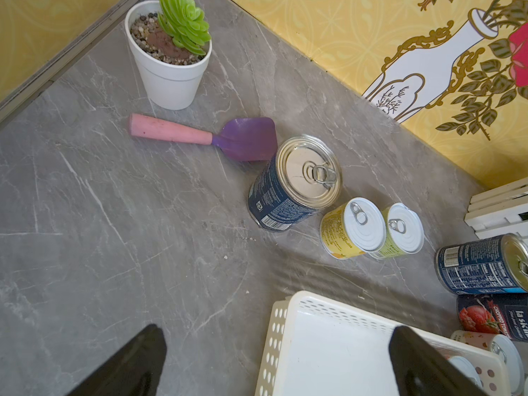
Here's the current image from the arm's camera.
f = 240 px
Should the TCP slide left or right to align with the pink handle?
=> Left
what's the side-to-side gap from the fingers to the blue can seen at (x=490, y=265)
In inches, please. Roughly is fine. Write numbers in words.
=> Right by thirteen inches
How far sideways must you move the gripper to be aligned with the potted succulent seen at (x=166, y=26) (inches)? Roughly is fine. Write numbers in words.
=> Left by five inches
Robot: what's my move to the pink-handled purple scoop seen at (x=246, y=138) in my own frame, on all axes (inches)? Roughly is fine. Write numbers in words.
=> Left by two inches; up by zero inches; forward by twelve inches
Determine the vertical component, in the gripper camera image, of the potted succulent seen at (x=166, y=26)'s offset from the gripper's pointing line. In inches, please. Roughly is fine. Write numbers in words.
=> Up by five inches
